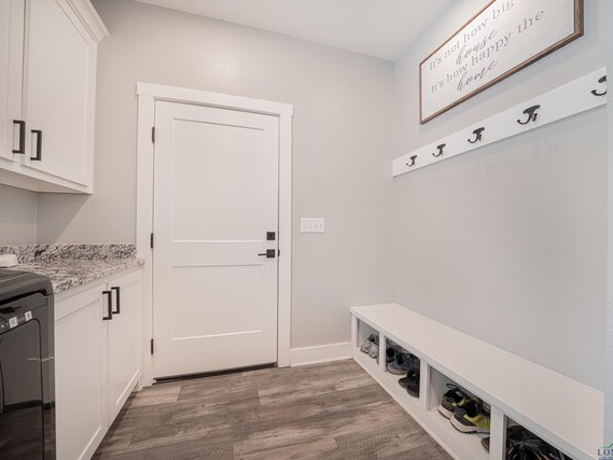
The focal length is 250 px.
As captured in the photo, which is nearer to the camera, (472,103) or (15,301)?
(15,301)

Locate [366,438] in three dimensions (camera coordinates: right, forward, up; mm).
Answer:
(314, 1318, -1083)

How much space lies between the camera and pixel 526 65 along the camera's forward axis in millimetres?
1300

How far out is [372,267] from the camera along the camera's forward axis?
227 cm

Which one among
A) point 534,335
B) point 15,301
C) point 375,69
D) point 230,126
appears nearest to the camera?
point 15,301

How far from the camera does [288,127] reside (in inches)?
80.2

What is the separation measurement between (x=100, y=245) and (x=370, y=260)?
203 centimetres

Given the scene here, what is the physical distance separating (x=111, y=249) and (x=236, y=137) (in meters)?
1.17

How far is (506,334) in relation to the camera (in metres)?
1.39

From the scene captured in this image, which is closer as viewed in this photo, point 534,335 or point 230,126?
point 534,335

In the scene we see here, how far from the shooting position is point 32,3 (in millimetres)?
1134

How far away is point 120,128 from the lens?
173 cm

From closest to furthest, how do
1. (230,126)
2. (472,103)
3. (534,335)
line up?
(534,335) → (472,103) → (230,126)

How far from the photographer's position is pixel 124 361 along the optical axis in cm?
143

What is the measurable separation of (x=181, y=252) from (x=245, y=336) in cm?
79

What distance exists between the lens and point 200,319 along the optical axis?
1.86 m

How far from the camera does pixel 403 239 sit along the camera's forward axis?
2212mm

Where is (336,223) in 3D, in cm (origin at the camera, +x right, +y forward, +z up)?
(26, 217, 6)

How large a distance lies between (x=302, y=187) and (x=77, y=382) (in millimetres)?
1681

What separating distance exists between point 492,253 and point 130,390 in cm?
228

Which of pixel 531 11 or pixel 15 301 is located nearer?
pixel 15 301

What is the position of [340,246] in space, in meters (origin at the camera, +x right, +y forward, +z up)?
(0.30, 2.19, -0.14)

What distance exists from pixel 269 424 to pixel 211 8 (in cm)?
273
